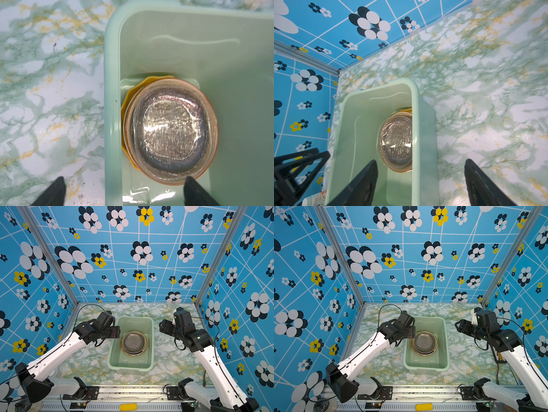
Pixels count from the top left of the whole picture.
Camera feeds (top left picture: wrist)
I need the distance between the fingertips and the yellow scalloped plate at 130,94. -> 0.205 m
